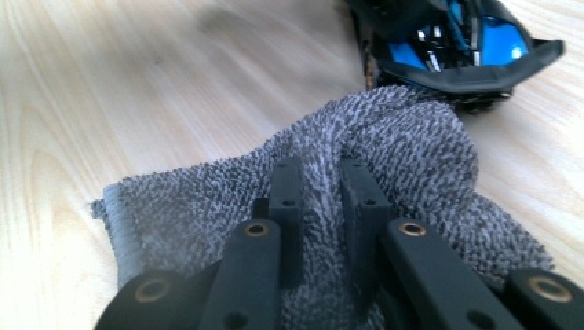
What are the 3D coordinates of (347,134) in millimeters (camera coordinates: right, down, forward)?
(17, -9, 90)

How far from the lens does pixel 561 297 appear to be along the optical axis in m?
0.052

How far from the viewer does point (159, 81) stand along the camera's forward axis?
0.176 metres

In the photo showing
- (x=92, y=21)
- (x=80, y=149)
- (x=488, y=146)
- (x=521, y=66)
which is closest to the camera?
(x=521, y=66)

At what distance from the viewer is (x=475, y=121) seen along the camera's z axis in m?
0.138

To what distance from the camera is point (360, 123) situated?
0.297ft

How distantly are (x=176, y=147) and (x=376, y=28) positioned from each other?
0.356 ft

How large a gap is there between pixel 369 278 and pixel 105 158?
14.2cm

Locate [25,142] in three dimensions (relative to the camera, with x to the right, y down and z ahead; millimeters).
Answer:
(-147, -12, 164)

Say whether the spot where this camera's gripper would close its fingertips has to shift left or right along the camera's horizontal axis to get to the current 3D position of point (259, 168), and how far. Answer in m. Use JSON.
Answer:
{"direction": "left", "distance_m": 0.019}

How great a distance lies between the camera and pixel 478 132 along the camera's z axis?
135mm

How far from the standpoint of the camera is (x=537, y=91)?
14.3cm

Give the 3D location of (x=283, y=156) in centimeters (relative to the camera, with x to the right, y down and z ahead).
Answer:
(-0.3, -0.3, 9.9)

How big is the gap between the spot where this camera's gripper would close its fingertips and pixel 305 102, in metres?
0.058

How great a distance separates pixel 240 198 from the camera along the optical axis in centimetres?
9.6

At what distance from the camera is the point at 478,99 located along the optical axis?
0.127 metres

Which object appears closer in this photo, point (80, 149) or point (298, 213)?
point (298, 213)

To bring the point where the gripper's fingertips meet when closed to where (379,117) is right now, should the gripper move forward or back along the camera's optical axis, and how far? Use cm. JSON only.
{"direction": "back", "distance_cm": 2.1}

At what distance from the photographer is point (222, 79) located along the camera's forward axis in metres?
0.171

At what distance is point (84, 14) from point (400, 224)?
0.875ft

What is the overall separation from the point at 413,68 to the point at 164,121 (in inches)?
4.90

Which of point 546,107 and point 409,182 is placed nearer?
point 409,182

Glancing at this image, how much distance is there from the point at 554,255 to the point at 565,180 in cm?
3.3

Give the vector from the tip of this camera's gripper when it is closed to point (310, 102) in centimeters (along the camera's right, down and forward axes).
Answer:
(0.1, -3.9, 4.3)

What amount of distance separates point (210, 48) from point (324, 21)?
0.073 meters

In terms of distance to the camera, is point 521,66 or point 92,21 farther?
point 92,21

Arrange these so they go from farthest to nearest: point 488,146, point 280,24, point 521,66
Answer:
1. point 280,24
2. point 488,146
3. point 521,66
